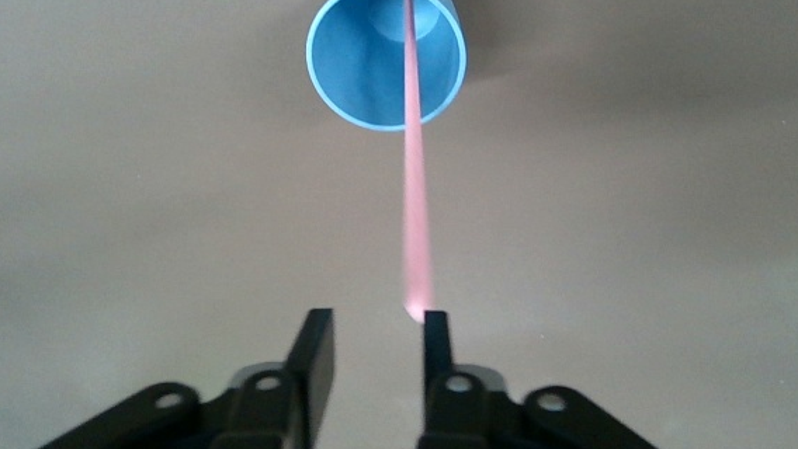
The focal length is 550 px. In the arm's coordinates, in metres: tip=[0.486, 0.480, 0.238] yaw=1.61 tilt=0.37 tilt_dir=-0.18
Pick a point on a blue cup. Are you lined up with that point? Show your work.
Blue cup: pixel (354, 41)
Going straight down, the gripper lands at: (426, 70)
Error right in the picture ≈ -0.041 m
Error up in the picture ≈ 0.035 m
Picture right, in the arm's axes = (cos(yaw), sin(yaw)) = (cos(1.61), sin(1.61)) = (-0.039, 0.999)
Picture up, in the arm's axes = (-sin(yaw), cos(yaw)) = (-0.999, -0.039)
Move = error right × picture right + error up × picture up = -0.041 × (-0.039, 0.999) + 0.035 × (-0.999, -0.039) = (-0.033, -0.042) m
Target = tip + move = (0.486, 0.480) + (-0.033, -0.042) = (0.453, 0.438) m
Distance to move = √((-0.033)² + (-0.042)²) = 0.053 m
Lined up (within 0.02 m)? 0.053 ≥ 0.02, so no
